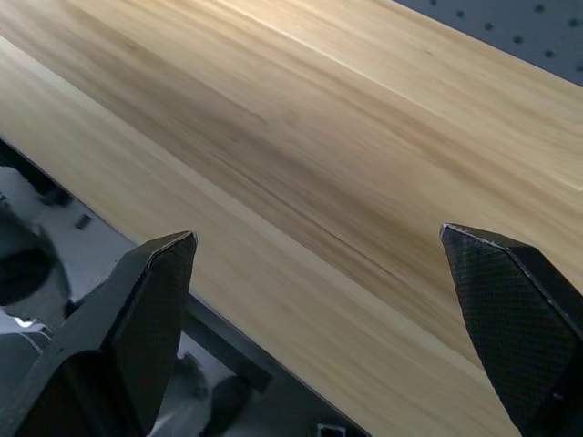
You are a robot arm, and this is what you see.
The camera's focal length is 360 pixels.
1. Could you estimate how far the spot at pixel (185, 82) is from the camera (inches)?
9.6 in or so.
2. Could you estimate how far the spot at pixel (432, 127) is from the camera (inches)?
9.4 in or so.
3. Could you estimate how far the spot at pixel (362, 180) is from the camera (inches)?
8.4 in or so.
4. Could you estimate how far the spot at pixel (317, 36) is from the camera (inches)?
11.0 in or so.
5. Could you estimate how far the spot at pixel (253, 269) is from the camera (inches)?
7.2 in or so.
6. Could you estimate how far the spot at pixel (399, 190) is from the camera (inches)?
8.4 in or so.
